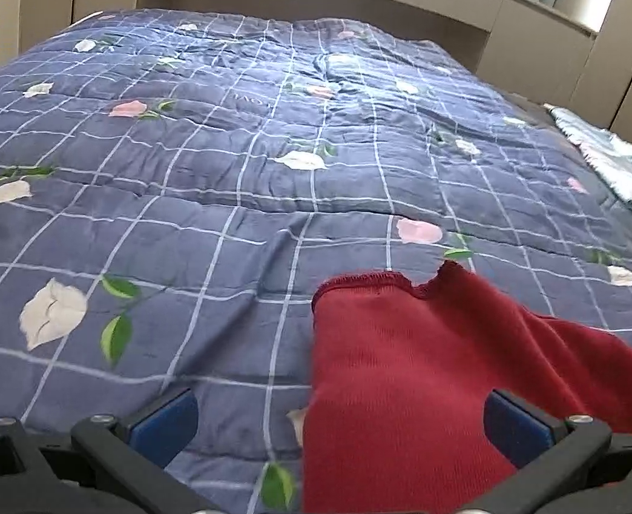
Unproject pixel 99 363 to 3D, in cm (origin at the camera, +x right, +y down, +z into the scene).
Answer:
(-11.7, 5.5, 21.6)

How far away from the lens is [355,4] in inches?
62.10

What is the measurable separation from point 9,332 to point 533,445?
10.30 inches

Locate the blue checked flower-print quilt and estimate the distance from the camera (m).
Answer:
(155, 179), 0.376 m

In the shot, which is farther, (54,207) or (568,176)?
(568,176)

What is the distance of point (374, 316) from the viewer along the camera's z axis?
0.227 metres

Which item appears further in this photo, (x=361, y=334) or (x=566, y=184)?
(x=566, y=184)

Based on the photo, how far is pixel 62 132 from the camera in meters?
0.406

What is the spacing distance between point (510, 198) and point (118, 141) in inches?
16.81

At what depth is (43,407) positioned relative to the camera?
0.618 ft

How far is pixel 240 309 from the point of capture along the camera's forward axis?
0.893ft

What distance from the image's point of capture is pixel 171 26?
882mm

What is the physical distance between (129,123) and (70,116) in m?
0.077

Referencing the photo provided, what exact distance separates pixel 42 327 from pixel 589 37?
6.825ft

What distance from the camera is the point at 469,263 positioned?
346 mm

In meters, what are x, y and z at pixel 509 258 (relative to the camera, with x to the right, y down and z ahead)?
(0.172, 0.000, 0.374)

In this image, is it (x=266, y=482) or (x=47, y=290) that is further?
(x=47, y=290)

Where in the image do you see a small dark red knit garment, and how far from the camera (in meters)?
(428, 361), 0.214 meters

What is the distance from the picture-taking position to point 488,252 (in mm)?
372
